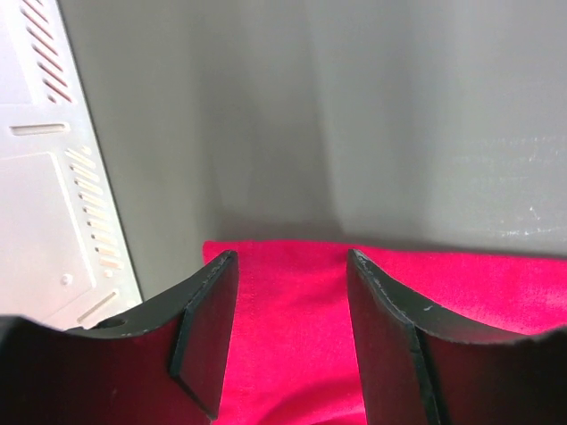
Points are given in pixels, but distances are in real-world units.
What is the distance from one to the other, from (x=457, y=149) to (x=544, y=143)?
0.099ft

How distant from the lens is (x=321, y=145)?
146 millimetres

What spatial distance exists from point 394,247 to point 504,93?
0.073 metres

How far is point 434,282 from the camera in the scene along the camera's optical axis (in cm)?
14.8

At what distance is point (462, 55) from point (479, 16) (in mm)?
13

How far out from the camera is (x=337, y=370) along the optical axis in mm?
170

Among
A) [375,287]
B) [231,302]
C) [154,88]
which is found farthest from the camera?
[154,88]

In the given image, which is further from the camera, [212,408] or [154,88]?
[154,88]

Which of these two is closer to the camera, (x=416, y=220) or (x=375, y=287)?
(x=375, y=287)

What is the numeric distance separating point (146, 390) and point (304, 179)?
0.106m

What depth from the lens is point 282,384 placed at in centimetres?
17.9

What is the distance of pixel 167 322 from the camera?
72 mm

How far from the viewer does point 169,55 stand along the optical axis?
0.483 ft

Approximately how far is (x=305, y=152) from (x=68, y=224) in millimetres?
103

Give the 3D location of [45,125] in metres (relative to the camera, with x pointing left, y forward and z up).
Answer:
(0.094, 0.138, 0.035)

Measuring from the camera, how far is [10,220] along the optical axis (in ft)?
0.397

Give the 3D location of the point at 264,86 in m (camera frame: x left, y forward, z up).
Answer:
(0.008, 0.143, 0.052)

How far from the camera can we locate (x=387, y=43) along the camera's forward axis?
129 mm

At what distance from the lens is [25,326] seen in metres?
0.037

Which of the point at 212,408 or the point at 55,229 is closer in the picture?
the point at 212,408

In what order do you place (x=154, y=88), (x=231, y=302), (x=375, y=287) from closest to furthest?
(x=375, y=287), (x=231, y=302), (x=154, y=88)

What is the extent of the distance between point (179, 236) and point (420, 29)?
0.448 ft

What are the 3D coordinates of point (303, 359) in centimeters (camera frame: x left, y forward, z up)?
(-1.0, 17.2, -7.3)
